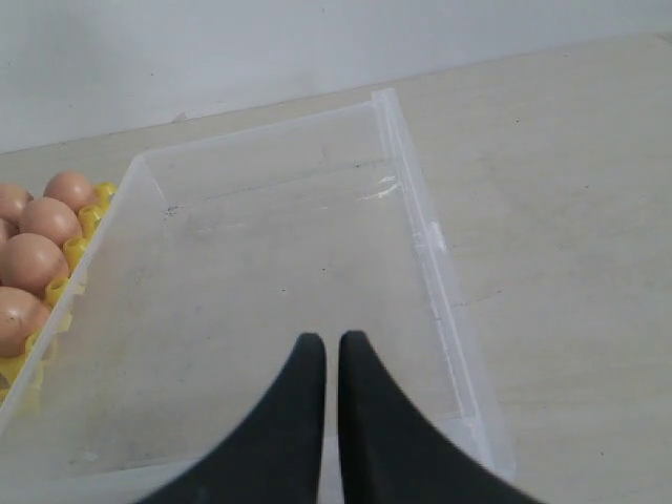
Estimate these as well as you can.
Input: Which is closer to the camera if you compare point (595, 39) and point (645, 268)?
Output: point (645, 268)
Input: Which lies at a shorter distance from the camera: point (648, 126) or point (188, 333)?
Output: point (188, 333)
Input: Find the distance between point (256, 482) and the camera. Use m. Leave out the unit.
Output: 0.064
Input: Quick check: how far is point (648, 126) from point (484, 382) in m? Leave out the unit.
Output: 0.323
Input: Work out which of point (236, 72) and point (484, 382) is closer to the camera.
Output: point (484, 382)
